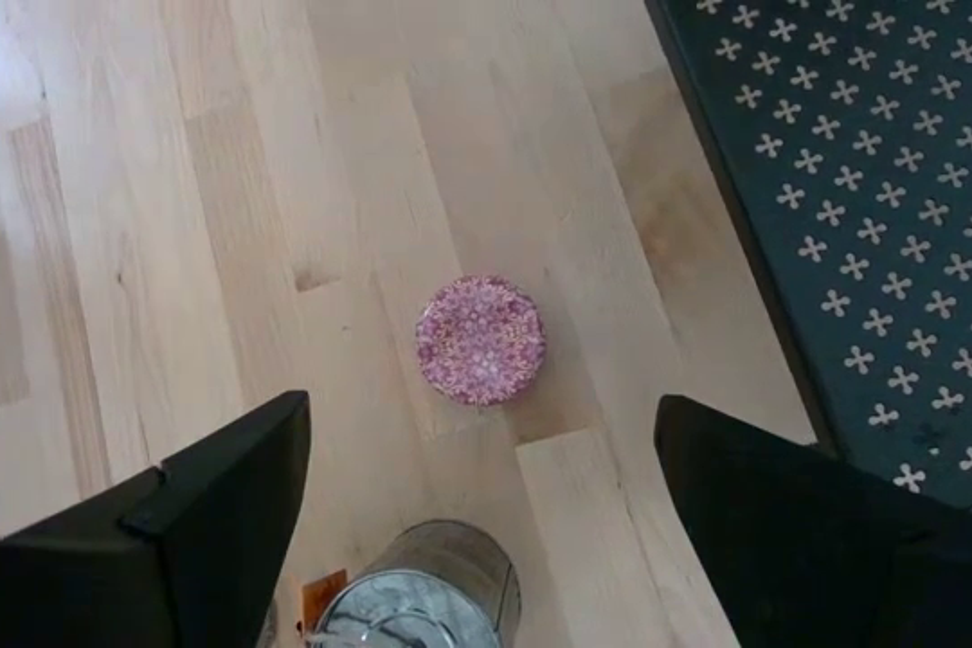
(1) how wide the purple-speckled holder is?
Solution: Looks like 5.9cm.
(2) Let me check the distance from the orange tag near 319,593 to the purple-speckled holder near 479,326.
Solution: Approximately 13.4cm.
